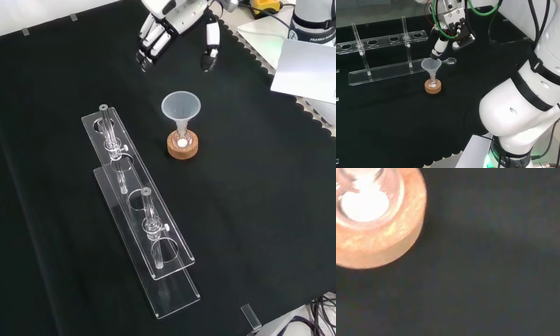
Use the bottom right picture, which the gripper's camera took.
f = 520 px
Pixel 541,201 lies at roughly 37.3 cm from the camera.
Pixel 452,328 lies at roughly 33.2 cm from the camera.
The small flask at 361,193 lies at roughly 30.6 cm from the camera.
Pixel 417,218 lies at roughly 32.4 cm from the camera.
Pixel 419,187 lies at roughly 33.2 cm from the camera.
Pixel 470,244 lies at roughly 35.4 cm from the camera.
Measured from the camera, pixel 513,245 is 35.8 cm away.
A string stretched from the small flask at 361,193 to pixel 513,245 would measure 11.2 cm.
